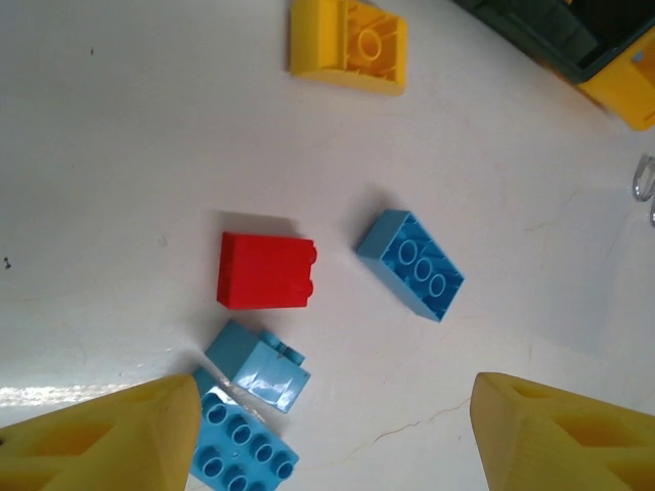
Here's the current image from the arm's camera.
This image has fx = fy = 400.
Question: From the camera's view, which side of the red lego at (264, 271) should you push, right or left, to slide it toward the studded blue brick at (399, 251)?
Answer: Left

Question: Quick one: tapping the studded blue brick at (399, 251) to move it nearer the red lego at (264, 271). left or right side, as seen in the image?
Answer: Right

